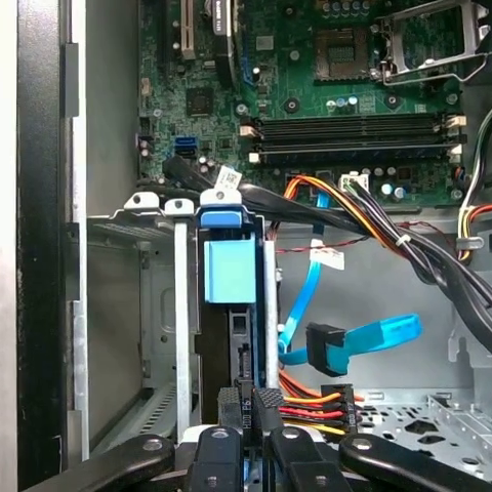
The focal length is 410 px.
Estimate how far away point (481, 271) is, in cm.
25.5
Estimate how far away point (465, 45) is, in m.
0.278
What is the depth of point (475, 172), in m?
0.290
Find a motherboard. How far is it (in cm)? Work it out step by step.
Position in the image: (269, 89)
Edge pixels: (140, 101), (461, 104)
Span in pixels = sqrt((461 - 140)**2 + (104 - 101)**2) = 321 px
Physical span ~ 24.4 cm
Distance from the camera = focal length * physical span / span in pixels = 410 * 24.4 / 321 = 31.2 cm
